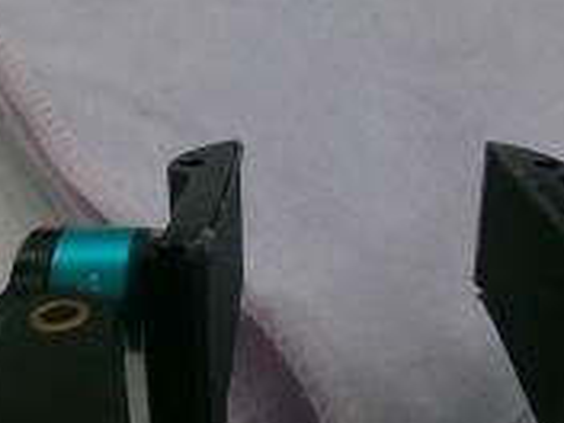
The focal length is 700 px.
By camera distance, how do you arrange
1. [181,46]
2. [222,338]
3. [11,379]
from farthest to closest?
[181,46] > [222,338] > [11,379]

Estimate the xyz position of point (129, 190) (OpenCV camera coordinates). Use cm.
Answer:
(-2.8, -0.4, 13.1)

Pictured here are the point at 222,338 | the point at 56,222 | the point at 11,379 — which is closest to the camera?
the point at 11,379

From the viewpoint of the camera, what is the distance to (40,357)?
0.209 feet

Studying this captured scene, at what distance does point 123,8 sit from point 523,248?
0.429 ft

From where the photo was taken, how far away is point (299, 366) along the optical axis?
97mm

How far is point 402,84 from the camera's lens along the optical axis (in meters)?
0.177

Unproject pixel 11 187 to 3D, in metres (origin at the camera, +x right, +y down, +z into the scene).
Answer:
(-0.058, -0.005, 0.151)

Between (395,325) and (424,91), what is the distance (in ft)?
0.263

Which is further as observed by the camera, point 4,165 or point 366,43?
point 366,43

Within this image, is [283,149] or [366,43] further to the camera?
[366,43]

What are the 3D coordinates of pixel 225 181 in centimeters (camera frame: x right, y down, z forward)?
(-0.7, -0.4, 9.1)

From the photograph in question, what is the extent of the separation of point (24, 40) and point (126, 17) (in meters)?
0.028

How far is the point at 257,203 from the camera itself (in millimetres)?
143

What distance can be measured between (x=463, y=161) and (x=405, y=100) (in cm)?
2.2

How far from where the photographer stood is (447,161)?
0.162 metres

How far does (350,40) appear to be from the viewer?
0.185 m

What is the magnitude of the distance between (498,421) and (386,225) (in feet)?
0.149

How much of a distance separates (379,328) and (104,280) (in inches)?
2.04

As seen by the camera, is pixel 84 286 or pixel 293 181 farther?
pixel 293 181

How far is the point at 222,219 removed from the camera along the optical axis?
8.4 cm

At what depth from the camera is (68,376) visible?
6.2 centimetres

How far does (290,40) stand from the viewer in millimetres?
182
